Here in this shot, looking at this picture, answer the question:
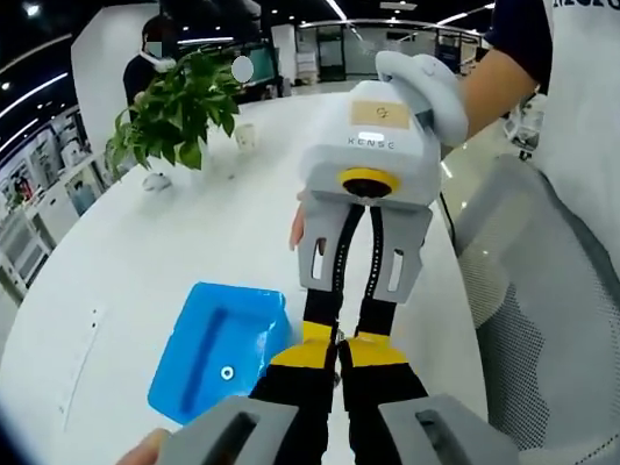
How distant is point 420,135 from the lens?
8.9 cm

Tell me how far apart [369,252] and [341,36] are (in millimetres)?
6567

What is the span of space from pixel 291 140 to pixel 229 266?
54.0cm

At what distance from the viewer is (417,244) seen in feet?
0.466

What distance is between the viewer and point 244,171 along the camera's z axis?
632mm

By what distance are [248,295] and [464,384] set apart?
261mm

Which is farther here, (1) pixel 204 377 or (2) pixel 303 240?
(1) pixel 204 377

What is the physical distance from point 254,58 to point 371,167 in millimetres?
1796

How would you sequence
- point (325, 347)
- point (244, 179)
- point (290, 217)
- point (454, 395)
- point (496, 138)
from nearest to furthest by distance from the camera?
point (325, 347)
point (454, 395)
point (290, 217)
point (244, 179)
point (496, 138)

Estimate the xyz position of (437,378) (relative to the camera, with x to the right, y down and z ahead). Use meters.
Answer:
(0.130, 0.156, 0.200)

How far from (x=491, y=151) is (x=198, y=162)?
334.8 centimetres

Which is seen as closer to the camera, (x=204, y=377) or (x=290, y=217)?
(x=204, y=377)

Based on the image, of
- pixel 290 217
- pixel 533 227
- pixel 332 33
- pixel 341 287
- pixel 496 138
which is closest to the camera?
pixel 341 287

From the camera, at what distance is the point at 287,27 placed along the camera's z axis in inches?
185.69

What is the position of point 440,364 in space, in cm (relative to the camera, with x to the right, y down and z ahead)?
(13.7, 14.5, 21.1)

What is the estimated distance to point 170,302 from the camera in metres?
0.328

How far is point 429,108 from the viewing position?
93 millimetres

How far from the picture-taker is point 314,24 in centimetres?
458.4

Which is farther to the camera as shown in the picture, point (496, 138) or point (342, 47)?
point (342, 47)

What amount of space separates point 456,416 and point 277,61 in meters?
1.944

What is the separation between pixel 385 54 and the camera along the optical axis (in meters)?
0.097

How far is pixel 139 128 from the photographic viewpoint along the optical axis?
449mm

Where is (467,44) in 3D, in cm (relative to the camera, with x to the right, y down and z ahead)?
(339.2, -429.3, 346.0)
